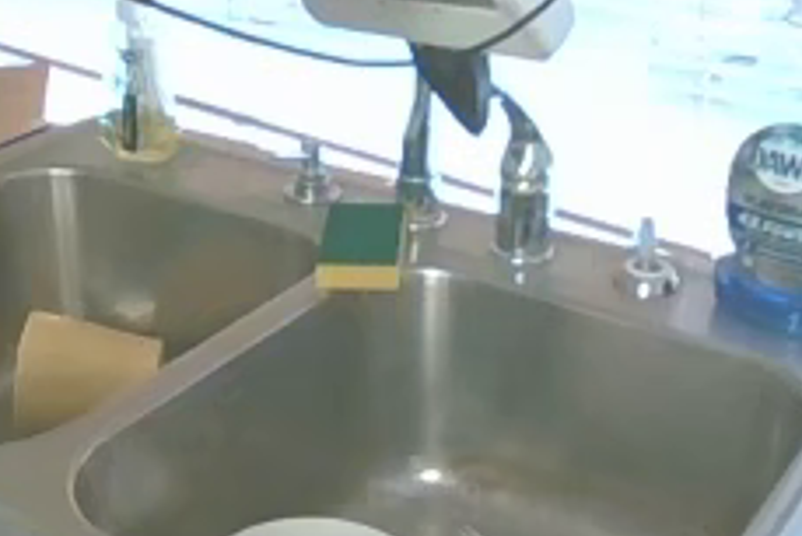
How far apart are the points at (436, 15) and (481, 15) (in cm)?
3.8
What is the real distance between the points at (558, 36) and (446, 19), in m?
0.074
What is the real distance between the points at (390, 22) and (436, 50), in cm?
3.6
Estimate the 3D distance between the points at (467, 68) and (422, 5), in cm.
6.1
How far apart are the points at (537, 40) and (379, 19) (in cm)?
12.7
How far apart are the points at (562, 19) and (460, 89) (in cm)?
11.6
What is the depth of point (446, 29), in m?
0.872
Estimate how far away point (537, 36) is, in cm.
82.2
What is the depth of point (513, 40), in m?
0.841
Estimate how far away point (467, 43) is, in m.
0.871
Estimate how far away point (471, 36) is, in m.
0.863
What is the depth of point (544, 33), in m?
0.824
